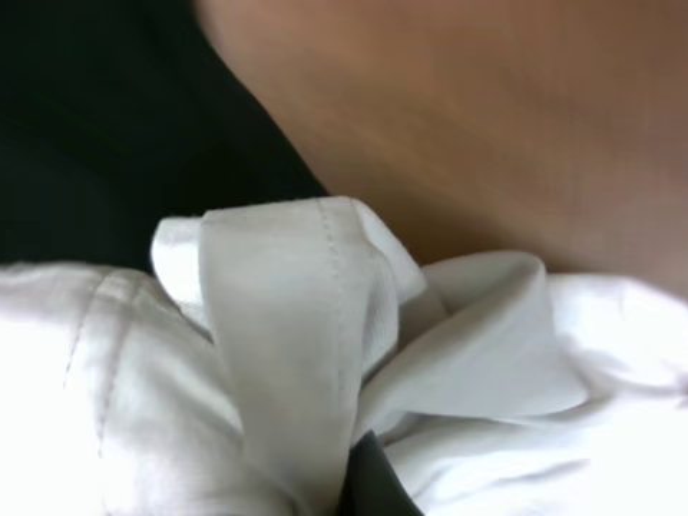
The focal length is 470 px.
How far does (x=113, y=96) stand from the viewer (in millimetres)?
139

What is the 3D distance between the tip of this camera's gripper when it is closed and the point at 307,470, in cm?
2.0

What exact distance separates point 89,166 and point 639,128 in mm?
206

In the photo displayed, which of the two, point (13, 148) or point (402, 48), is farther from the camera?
point (402, 48)

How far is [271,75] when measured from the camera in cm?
16.0

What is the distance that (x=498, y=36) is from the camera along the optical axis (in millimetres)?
174

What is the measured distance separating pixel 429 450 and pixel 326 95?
13.3 centimetres

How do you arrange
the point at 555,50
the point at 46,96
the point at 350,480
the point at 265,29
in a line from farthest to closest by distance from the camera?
the point at 555,50 → the point at 265,29 → the point at 46,96 → the point at 350,480

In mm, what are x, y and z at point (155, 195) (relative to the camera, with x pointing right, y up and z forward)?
(-62, 20, 148)

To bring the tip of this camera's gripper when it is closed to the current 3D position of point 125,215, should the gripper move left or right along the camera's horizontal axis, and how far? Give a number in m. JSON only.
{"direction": "left", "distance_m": 0.065}

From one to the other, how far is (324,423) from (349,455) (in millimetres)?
15

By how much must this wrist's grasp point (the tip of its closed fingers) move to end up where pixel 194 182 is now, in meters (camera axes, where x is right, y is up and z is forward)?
(-0.042, 0.059, 0.055)

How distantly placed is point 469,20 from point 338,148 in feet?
0.217

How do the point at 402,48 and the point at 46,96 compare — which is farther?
the point at 402,48

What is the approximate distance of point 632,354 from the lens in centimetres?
20.0

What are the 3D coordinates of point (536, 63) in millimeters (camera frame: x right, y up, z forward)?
(72, 73, 179)

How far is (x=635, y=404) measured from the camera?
19.9 cm

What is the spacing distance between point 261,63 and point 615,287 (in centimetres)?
16.4

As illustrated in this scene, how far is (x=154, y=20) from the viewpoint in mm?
137

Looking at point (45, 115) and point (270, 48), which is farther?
point (270, 48)

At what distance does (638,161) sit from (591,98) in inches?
1.33

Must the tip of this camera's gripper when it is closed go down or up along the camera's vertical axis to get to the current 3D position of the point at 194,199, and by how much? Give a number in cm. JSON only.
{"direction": "up", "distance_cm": 5.3}

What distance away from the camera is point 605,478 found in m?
0.207

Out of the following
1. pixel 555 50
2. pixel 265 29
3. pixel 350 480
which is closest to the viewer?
pixel 350 480

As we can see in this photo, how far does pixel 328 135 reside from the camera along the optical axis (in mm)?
167

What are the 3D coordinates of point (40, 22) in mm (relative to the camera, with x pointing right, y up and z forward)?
(-88, 69, 129)

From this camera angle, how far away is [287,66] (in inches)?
6.31
